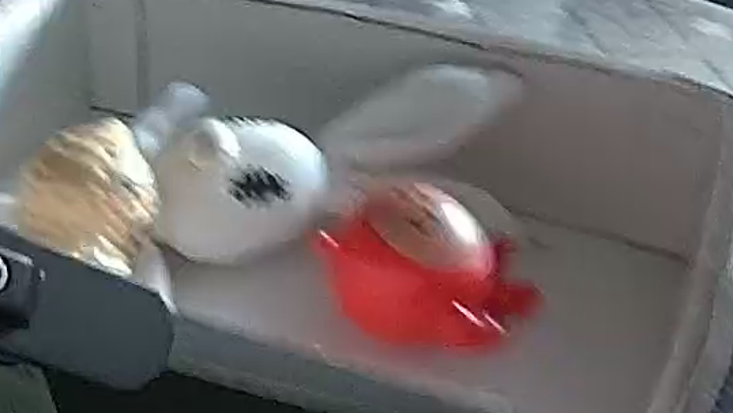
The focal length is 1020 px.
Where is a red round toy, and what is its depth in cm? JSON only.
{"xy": [413, 265], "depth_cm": 28.8}
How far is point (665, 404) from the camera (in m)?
0.21
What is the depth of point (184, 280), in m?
0.34
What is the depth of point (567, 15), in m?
0.54
